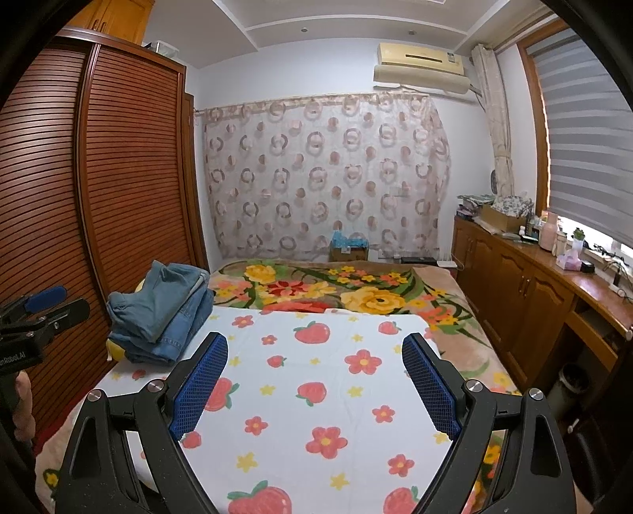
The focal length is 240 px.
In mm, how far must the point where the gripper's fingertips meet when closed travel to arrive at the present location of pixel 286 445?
232

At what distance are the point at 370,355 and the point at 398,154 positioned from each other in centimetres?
185.4

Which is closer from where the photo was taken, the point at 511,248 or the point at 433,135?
the point at 511,248

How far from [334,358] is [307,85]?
7.029 ft

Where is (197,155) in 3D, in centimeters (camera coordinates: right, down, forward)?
(-105.0, -110.4, 196.0)

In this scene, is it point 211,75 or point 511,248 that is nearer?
point 511,248

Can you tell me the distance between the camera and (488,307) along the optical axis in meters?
1.383

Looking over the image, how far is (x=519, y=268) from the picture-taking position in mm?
1037

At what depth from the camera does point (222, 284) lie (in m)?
1.255

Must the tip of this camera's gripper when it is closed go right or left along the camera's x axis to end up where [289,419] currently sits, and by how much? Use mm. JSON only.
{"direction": "left", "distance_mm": 32}

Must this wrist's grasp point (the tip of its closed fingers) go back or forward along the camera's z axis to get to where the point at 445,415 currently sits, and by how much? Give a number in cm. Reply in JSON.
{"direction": "back", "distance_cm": 6.0}

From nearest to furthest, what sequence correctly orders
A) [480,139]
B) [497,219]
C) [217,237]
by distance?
[497,219] < [480,139] < [217,237]

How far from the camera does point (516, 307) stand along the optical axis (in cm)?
105.4

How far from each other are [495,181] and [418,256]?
97.9 cm

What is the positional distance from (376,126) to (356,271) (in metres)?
1.255

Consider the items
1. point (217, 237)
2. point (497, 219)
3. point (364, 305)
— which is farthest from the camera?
point (217, 237)

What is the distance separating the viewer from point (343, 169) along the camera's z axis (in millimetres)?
1906

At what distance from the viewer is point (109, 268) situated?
29.23 inches

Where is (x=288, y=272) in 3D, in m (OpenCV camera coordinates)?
(-0.128, -0.014, 1.414)

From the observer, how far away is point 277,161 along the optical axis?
1954 mm

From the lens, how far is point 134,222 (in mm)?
869

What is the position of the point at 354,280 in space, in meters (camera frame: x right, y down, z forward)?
(0.225, 0.030, 1.285)

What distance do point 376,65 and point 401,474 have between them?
2240 millimetres

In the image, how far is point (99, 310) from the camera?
668mm

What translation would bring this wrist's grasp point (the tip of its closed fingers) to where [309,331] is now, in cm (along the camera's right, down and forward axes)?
(-0.5, 7.8, 37.4)

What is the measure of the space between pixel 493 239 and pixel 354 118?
1395 mm

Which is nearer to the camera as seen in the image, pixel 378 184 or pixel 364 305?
pixel 364 305
